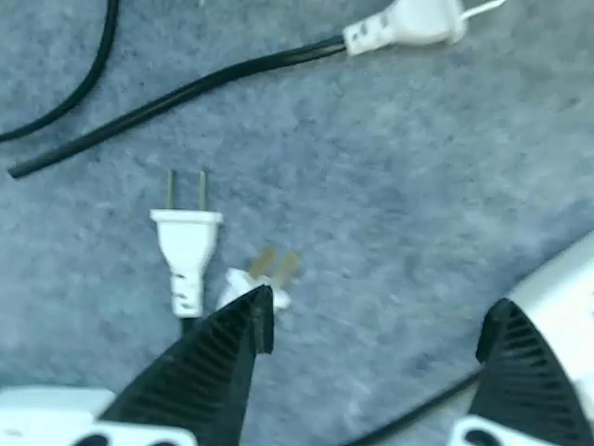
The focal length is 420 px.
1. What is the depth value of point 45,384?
17.8 centimetres.
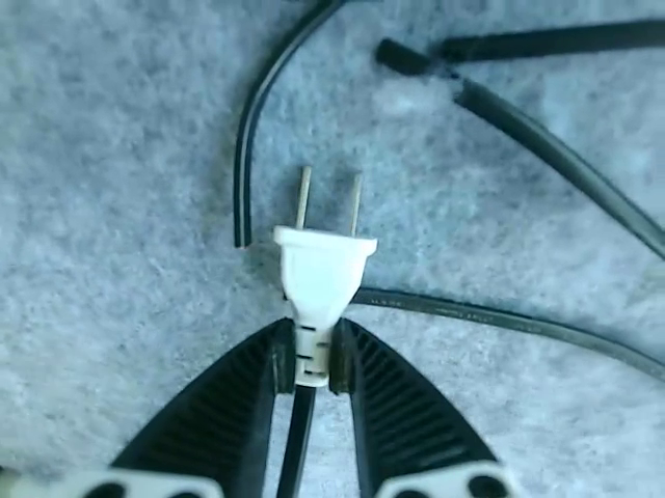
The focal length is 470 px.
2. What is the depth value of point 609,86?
10.8 centimetres.
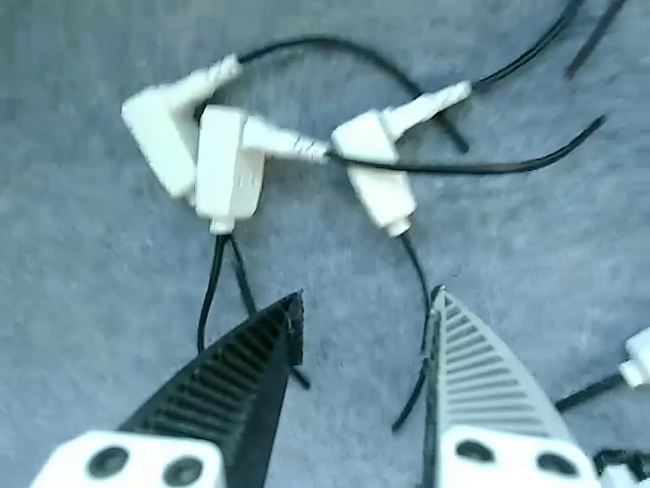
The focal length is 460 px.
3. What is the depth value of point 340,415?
27.5 centimetres.
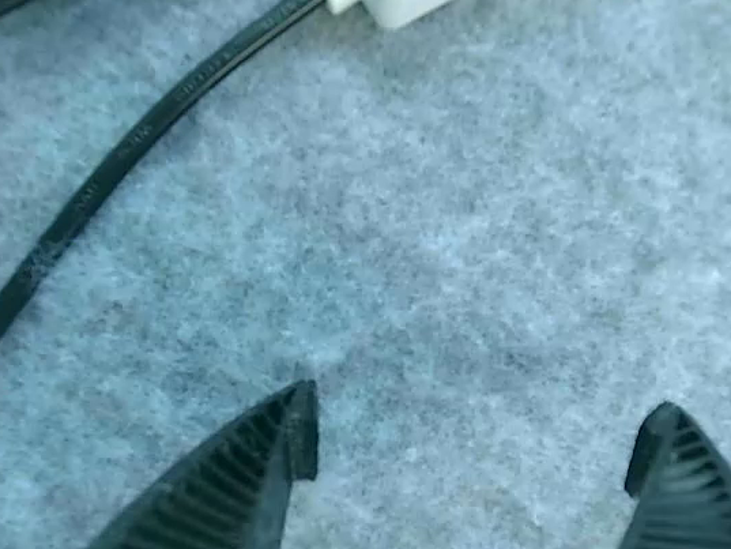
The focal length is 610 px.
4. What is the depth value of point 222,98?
12.6 centimetres.
